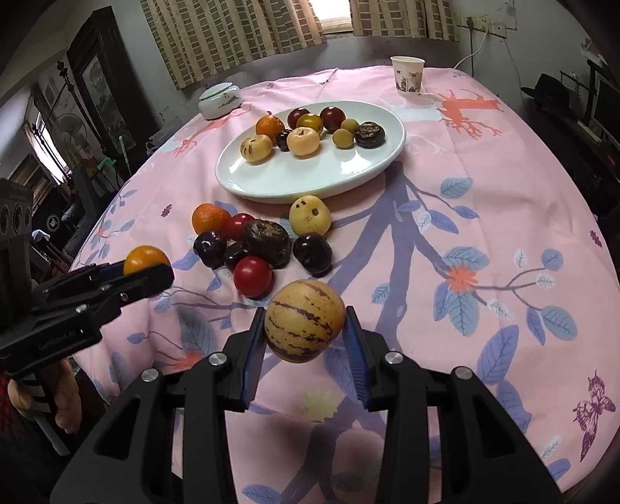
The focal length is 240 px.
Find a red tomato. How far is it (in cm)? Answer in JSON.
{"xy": [252, 275], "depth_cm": 18.4}
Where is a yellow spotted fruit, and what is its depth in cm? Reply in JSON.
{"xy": [304, 315], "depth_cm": 9.7}
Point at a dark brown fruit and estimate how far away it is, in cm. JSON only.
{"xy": [371, 135], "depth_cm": 26.6}
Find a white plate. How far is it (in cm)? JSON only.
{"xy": [285, 177], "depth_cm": 28.3}
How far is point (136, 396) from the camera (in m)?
0.050
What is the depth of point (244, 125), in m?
0.461
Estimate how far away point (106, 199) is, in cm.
206.8
